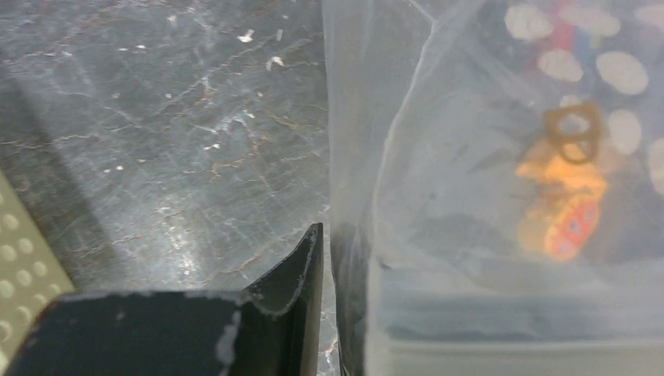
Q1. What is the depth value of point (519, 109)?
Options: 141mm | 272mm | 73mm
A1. 272mm

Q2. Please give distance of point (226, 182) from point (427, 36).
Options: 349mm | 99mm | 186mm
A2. 186mm

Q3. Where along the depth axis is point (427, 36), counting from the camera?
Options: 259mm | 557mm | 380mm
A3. 259mm

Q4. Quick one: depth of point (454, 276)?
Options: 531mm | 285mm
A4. 285mm

